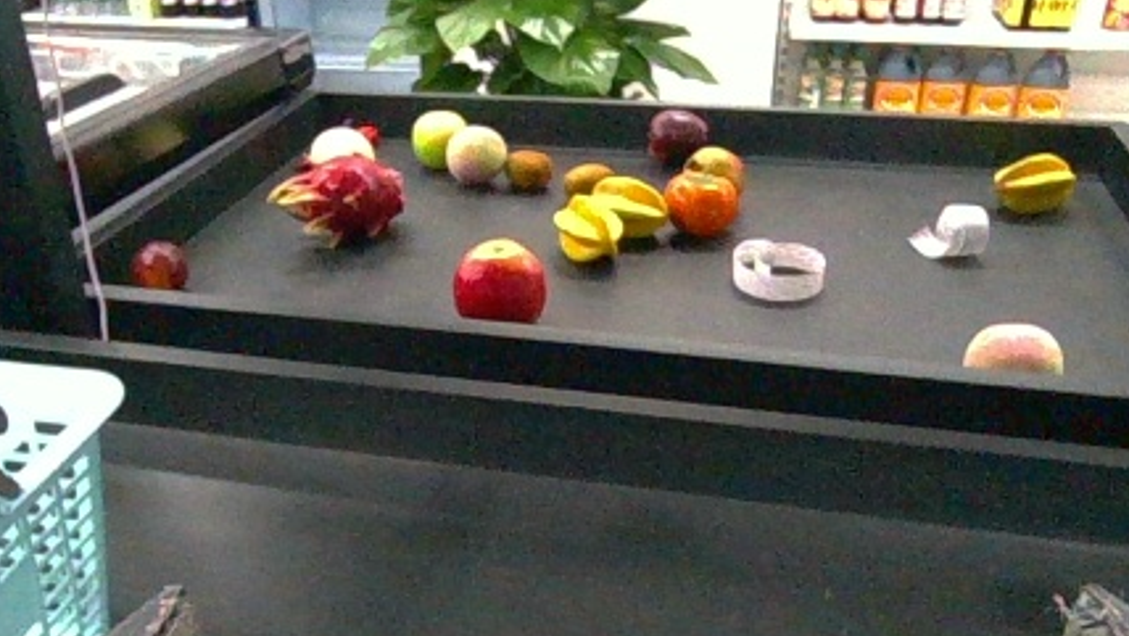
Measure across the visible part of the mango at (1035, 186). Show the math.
True size: about 9.7 cm
Edge pixels: (993, 186), (1074, 186)
Size in pixels = 1074 - 993 = 81 px
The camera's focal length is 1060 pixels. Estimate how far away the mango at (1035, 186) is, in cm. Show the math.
Distance = focal length * true size / size in pixels = 1060 * 9.7 / 81 = 126.9 cm
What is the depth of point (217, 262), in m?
1.25
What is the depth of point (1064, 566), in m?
0.74
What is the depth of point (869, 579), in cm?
73.0
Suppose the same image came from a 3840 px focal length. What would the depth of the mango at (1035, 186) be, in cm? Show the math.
Distance = focal length * true size / size in pixels = 3840 * 9.7 / 81 = 459.9 cm
